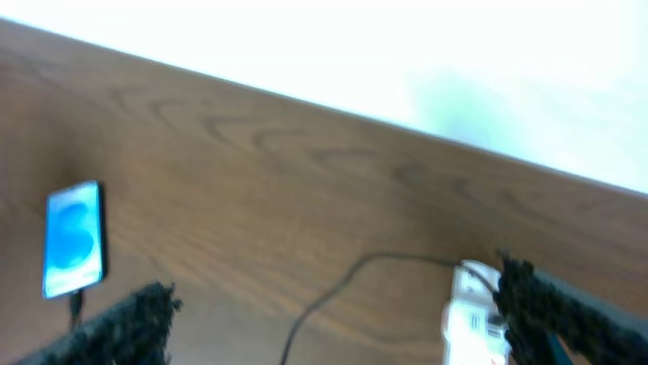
For this image, determine the depth of the point at [200, 63]. Report lengths in m.
0.600
Where along the depth axis is the point at [617, 210], counting from the camera in m?
0.500
camera to the point at [250, 184] distance pls
Report lengths in m.
0.511
